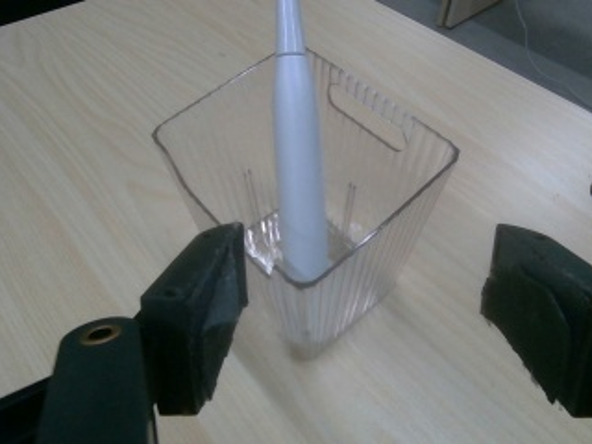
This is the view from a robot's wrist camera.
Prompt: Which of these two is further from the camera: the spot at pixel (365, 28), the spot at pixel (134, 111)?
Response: The spot at pixel (365, 28)

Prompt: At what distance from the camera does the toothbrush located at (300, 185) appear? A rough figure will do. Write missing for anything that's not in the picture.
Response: 204 millimeters

